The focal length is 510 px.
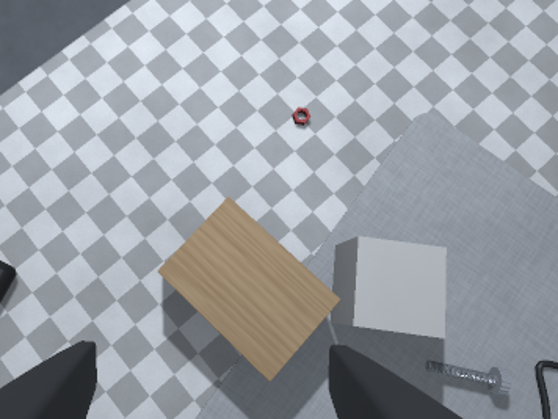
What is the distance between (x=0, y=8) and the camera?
3.228 feet

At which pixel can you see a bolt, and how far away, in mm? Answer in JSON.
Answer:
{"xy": [491, 378], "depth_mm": 306}

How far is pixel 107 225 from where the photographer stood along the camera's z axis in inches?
11.60

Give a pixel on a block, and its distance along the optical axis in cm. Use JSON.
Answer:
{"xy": [250, 287], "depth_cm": 26.0}

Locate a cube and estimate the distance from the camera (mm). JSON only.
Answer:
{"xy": [391, 286], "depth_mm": 270}

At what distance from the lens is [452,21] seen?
0.356 meters

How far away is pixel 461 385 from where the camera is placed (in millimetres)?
313

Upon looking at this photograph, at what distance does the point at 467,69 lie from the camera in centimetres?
35.1

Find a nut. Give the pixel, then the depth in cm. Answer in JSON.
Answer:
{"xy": [304, 112], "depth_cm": 32.4}

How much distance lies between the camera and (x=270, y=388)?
0.965 feet

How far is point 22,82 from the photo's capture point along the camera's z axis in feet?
0.985
